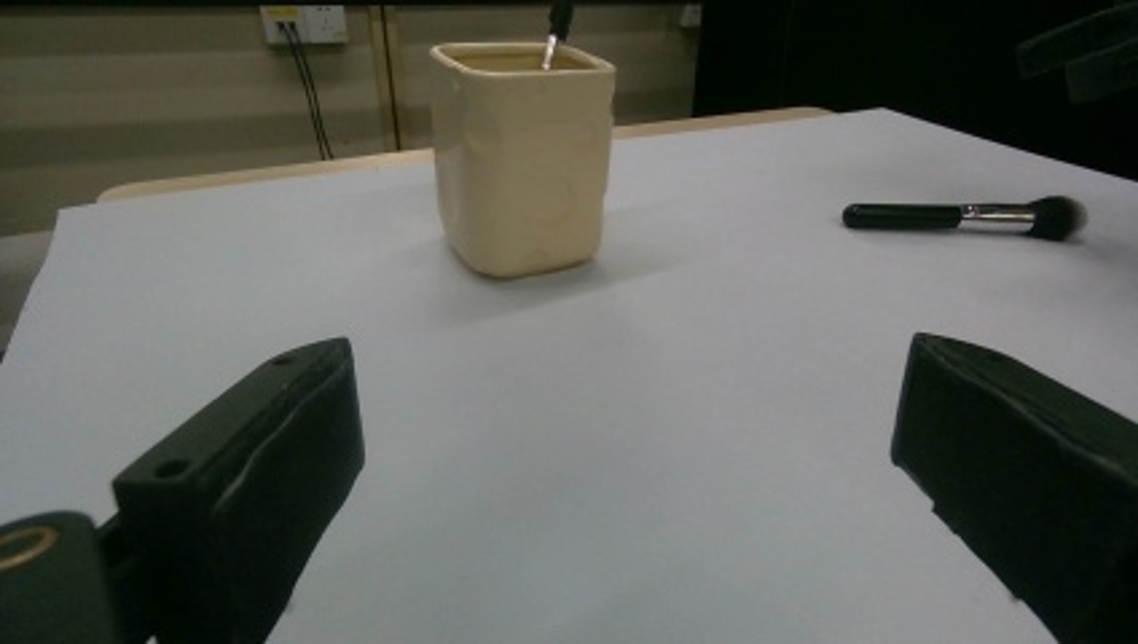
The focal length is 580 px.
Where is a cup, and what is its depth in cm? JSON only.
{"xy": [524, 154], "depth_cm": 28.2}
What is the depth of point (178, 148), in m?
1.252
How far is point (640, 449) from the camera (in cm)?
22.5
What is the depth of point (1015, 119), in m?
1.013
